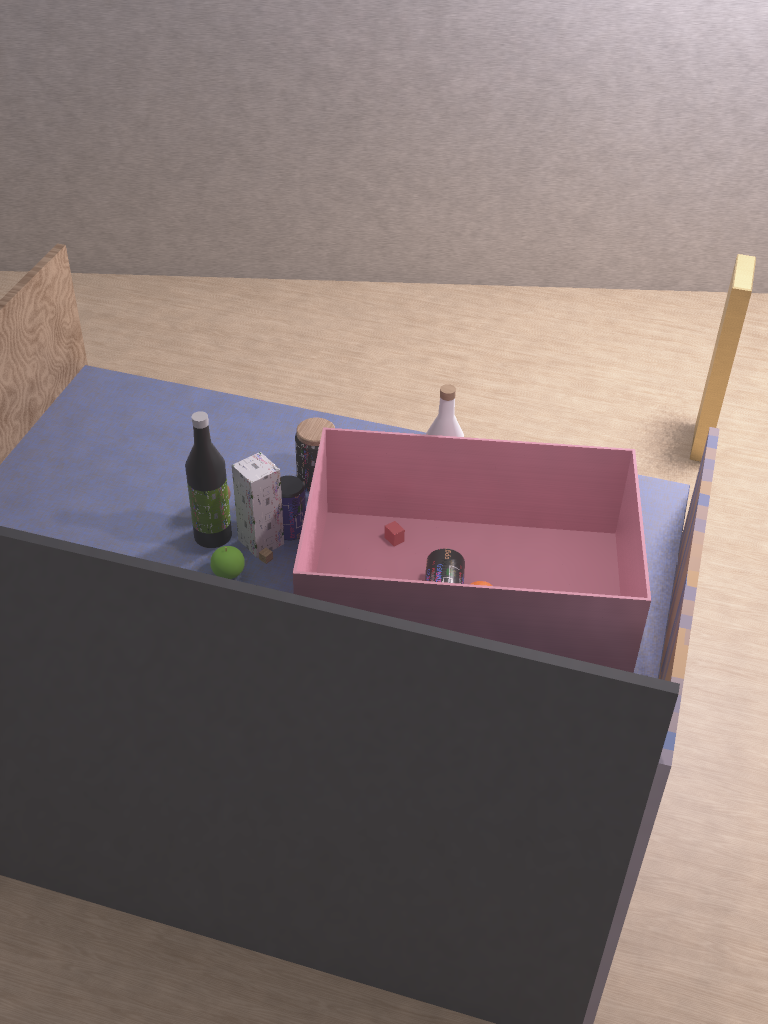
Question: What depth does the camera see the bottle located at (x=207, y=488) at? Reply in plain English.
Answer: Depth: 2.24 meters.

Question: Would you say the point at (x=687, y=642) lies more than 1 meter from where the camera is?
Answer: Yes

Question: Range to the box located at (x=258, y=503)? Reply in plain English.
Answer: It's roughly 2.23 meters from the lens.

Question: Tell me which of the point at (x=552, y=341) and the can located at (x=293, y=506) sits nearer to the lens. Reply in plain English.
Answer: It looks like the can located at (x=293, y=506) is nearer.

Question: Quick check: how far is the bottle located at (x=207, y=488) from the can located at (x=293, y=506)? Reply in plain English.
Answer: Best guess: 0.17 meters.

